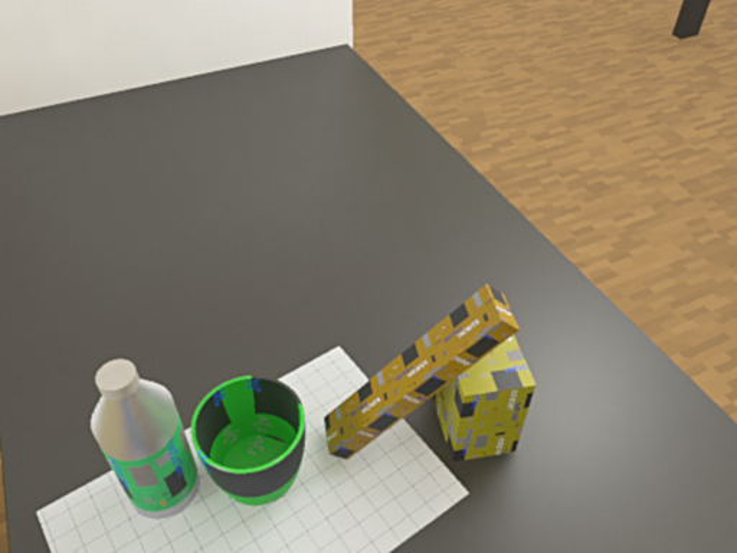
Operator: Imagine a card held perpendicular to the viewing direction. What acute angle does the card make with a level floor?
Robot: 46°.
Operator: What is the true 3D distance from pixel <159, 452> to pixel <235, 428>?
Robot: 11.6 cm.
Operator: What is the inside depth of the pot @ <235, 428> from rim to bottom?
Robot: 8.0 cm.
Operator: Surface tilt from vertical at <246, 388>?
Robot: 2°.
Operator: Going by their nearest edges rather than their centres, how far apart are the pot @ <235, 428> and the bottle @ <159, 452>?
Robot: 0.7 cm.
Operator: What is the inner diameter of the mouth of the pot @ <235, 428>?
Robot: 9.5 cm.
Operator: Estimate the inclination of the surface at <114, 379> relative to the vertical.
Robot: 90°.
